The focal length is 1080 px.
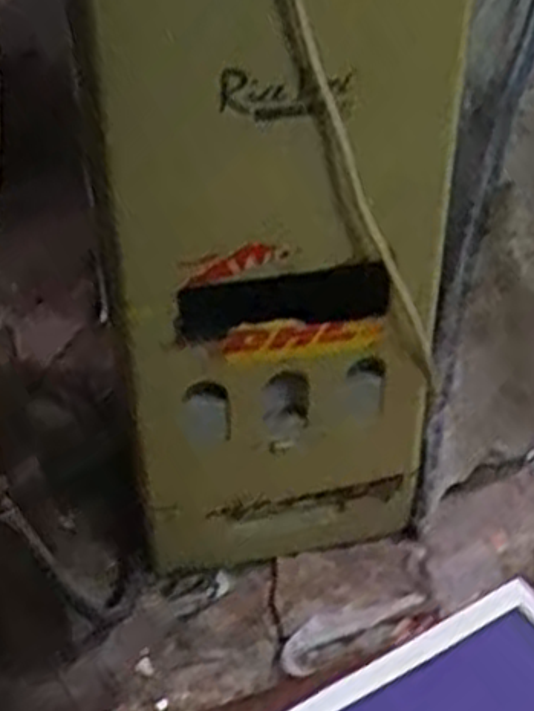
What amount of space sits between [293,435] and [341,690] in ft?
1.749

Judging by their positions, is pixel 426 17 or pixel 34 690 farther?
pixel 34 690

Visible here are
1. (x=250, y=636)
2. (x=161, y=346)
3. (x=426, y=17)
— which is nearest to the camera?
(x=426, y=17)

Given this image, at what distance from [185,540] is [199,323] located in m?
0.255

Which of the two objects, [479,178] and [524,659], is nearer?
[524,659]

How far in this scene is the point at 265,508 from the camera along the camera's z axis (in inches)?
40.64

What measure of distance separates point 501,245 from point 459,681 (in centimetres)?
56.5

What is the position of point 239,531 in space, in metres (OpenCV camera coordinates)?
(-0.027, 0.172, 1.042)

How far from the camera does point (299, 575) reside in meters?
1.058

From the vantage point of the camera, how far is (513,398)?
1.088 m

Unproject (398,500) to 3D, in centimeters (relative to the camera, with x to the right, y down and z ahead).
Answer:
(13.2, 14.6, 107.2)

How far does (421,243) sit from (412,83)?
0.141 meters

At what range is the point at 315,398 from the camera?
96.5 centimetres

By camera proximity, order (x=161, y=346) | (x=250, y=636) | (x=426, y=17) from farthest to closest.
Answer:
(x=250, y=636) → (x=161, y=346) → (x=426, y=17)

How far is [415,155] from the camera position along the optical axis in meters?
0.845

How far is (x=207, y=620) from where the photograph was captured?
1.027 m

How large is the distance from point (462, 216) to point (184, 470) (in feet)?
1.097

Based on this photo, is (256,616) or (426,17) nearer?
(426,17)

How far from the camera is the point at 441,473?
1092mm

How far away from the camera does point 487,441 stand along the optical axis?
3.646ft

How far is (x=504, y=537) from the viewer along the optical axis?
1088mm

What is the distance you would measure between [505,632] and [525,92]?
1.833ft

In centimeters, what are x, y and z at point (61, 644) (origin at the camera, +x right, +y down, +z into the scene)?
(-18.2, 25.7, 93.8)
